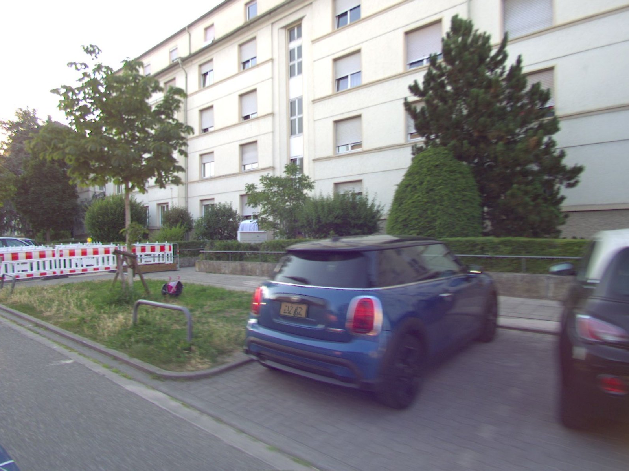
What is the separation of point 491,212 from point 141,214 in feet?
75.9

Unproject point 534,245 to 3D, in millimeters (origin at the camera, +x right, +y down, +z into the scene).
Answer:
(4409, 199, 8255)

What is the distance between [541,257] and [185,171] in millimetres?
7752

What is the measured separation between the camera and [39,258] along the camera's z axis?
13.0 meters

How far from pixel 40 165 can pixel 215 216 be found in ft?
71.8

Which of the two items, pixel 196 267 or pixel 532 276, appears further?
pixel 196 267

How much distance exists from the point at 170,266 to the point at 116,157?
8806 millimetres

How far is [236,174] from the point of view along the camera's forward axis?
934 inches

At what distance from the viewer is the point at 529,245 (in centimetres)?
842

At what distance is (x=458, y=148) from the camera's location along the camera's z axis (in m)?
11.2

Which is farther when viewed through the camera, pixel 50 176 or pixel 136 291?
pixel 50 176

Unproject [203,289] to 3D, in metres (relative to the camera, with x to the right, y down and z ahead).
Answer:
(-2.56, 1.22, 8.87)

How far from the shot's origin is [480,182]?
36.9ft

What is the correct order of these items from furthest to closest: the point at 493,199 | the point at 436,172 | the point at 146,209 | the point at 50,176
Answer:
the point at 50,176 > the point at 146,209 > the point at 493,199 > the point at 436,172

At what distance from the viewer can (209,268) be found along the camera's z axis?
47.0 feet

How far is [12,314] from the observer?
7.30 meters

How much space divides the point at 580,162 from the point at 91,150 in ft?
39.4

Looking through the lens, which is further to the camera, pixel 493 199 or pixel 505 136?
pixel 493 199

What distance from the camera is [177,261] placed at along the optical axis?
16614 millimetres

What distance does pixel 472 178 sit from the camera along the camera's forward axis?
35.7 ft

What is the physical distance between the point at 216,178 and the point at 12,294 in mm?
16985

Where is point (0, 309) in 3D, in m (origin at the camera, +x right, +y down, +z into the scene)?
(-6.67, 1.54, 7.86)

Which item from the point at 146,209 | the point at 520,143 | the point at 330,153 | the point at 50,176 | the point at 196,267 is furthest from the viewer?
the point at 50,176
